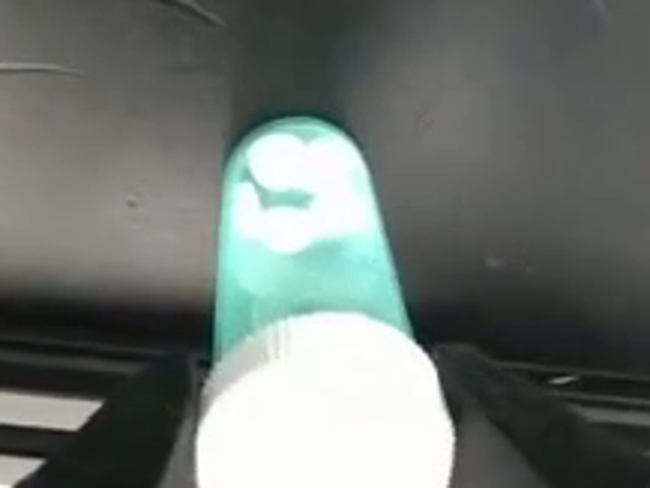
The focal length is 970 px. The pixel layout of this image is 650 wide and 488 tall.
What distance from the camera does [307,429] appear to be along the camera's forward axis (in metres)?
0.089

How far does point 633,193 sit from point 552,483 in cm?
8.4

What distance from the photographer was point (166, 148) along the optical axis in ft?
0.471

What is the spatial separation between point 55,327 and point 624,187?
0.092m

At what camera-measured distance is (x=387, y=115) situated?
143 millimetres

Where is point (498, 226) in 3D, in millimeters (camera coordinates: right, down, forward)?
(26, -3, 152)

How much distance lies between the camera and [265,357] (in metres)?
0.088

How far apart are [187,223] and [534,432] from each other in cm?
7.8

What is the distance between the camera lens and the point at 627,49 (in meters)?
0.140

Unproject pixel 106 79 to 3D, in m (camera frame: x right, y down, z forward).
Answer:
(-0.032, -0.024, 0.138)

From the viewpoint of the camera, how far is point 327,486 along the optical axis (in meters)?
0.090

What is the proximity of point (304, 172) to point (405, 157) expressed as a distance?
0.023 meters

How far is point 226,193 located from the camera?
141 mm

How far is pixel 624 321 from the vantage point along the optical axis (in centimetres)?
16.1

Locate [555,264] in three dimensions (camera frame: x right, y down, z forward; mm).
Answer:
(35, 3, 155)

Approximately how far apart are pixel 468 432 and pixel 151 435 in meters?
0.029

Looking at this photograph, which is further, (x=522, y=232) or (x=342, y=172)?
(x=522, y=232)

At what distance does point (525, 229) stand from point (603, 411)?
3.4 centimetres

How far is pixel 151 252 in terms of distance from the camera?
15.1 centimetres
